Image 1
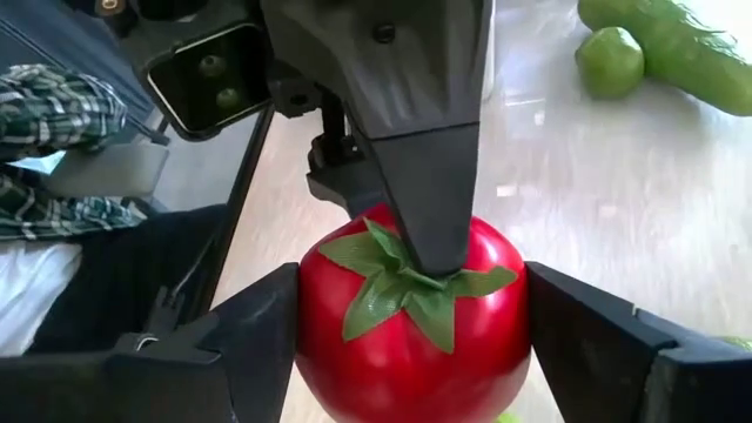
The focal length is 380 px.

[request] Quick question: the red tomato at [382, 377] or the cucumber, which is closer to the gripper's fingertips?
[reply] The red tomato
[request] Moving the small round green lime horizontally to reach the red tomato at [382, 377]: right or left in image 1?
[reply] Left
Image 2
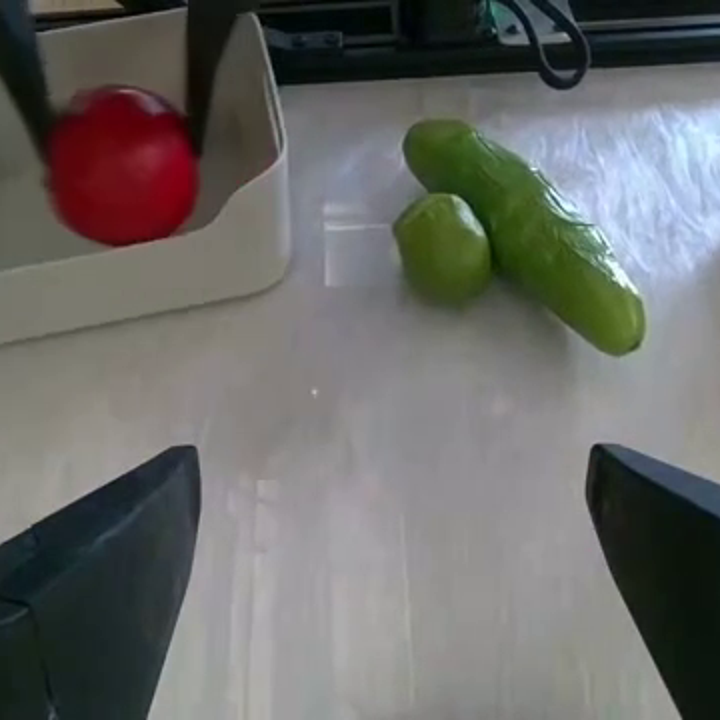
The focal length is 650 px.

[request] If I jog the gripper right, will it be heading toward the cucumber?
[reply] Yes
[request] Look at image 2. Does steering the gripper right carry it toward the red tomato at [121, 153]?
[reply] No
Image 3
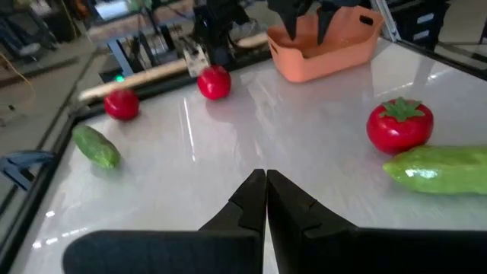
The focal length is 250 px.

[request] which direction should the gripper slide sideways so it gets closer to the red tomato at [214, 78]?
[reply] Left
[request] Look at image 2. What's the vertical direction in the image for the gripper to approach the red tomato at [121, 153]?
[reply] Up
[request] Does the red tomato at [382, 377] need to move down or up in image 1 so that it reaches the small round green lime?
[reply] Up
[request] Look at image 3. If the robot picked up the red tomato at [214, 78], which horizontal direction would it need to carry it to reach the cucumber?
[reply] Left
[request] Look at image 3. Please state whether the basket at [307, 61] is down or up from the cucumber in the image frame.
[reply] Up
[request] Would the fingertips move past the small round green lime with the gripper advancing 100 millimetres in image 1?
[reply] No
